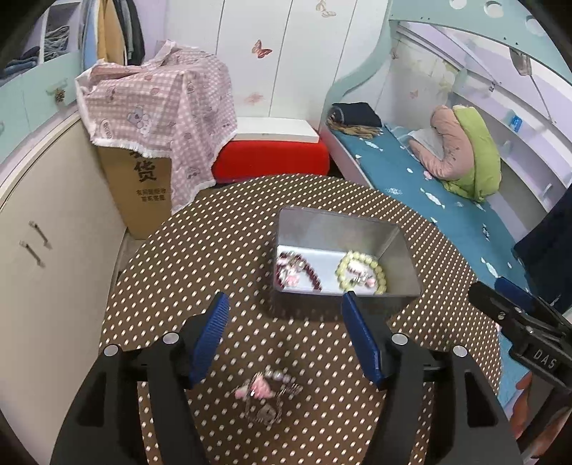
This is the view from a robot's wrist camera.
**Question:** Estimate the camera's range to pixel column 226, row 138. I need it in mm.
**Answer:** Approx. 1121 millimetres.

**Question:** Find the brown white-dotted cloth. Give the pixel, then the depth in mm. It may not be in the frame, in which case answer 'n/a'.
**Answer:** column 200, row 258, 253 millimetres

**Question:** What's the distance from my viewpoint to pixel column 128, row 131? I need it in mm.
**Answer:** Approx. 588 millimetres.

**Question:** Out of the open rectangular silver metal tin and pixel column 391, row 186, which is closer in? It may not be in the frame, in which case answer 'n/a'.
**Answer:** The open rectangular silver metal tin.

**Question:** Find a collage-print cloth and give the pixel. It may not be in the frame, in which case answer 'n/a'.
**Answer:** n/a

